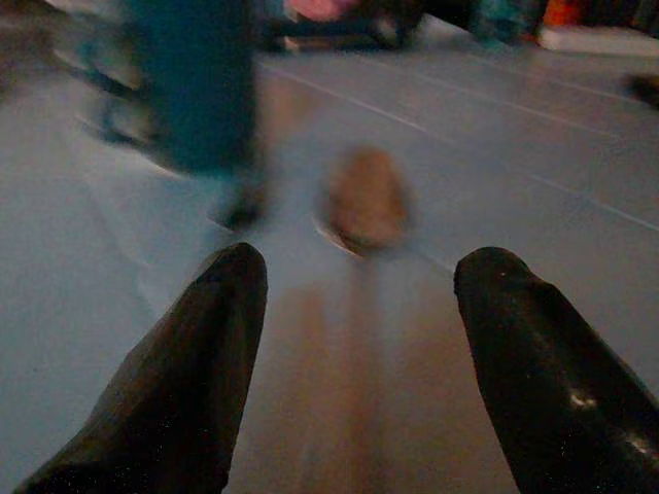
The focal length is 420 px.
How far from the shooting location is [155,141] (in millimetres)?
200

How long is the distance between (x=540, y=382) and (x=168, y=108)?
0.188m

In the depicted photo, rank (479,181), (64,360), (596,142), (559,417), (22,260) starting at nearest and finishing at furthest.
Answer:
1. (559,417)
2. (64,360)
3. (22,260)
4. (479,181)
5. (596,142)

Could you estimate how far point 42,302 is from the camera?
0.476ft

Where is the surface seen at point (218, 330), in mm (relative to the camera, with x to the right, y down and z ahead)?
(-18, 15, 68)

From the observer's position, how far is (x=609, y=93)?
39.1 centimetres

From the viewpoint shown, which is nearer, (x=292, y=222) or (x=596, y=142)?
(x=292, y=222)

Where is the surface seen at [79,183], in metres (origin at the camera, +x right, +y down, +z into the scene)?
(-0.129, -0.030, 0.214)

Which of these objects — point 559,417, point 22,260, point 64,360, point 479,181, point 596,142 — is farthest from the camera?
point 596,142

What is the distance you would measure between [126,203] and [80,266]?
50 millimetres

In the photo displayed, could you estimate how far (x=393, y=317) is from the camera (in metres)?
0.142

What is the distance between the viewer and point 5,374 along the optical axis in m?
0.123

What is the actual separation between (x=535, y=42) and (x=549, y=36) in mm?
21

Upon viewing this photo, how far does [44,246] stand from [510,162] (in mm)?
249

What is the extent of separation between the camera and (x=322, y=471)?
0.337 feet

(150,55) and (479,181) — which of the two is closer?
(150,55)

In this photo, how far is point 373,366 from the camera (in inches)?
4.94

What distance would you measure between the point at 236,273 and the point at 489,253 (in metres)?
0.055

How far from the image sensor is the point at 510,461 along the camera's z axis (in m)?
0.076

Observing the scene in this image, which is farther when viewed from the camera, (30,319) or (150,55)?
(150,55)

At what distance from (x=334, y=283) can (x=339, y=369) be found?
0.126 feet

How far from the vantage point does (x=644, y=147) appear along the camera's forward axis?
0.282 m

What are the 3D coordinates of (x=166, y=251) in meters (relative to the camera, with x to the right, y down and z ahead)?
(-0.069, 0.004, 0.174)
